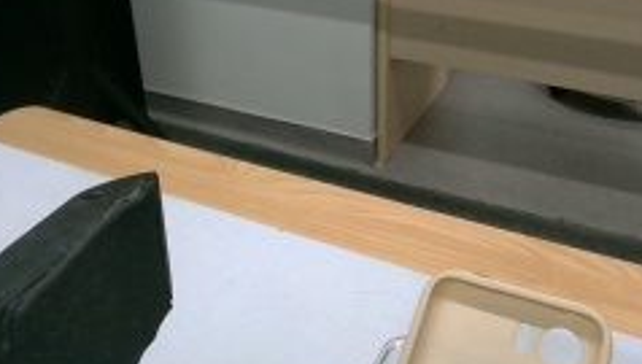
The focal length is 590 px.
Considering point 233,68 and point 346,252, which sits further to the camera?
point 233,68

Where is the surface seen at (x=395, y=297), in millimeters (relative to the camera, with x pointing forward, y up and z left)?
(383, -75, -49)

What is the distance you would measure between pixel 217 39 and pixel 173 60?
0.208 meters

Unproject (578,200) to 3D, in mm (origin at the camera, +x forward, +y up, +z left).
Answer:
(1493, -51, -682)

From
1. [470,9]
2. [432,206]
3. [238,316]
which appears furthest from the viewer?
[432,206]

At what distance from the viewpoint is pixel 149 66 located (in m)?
1.942

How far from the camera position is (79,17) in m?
1.515

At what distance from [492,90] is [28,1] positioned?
1447mm

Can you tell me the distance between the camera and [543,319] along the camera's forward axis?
0.804 feet

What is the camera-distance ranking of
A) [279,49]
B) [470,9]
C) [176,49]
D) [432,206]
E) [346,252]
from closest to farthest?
[346,252]
[470,9]
[432,206]
[279,49]
[176,49]

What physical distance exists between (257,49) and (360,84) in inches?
12.89

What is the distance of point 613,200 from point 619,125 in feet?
1.438

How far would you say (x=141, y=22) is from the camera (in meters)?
1.855

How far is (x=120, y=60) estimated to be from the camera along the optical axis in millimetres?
1639

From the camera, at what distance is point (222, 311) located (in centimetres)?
38.4

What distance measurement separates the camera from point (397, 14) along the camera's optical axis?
1.453 metres

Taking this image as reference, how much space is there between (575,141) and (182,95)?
1.258 m

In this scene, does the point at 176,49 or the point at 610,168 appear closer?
the point at 610,168

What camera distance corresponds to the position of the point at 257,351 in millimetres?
355

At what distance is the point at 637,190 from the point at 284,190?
4.360ft

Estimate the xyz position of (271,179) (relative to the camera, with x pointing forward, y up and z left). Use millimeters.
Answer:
(545, 3, 44)

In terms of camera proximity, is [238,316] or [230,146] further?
[230,146]

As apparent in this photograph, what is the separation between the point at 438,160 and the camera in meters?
1.683
